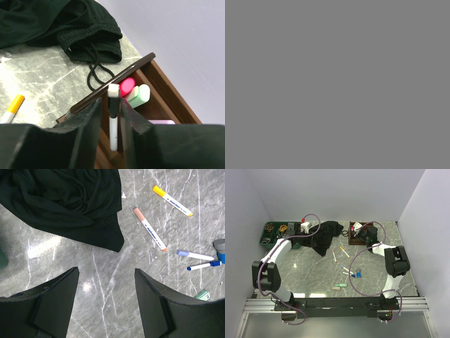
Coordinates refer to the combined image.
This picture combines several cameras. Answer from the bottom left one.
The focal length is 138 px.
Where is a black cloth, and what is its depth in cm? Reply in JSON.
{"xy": [63, 200], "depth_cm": 23.2}
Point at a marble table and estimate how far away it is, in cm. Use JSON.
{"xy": [112, 257], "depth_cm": 30.1}
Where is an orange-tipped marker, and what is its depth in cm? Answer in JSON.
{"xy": [149, 230], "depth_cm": 31.4}
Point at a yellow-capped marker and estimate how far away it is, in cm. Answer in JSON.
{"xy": [172, 201], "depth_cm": 32.5}
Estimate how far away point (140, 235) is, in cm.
31.6
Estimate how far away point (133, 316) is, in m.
0.329
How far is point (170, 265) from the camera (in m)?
0.347
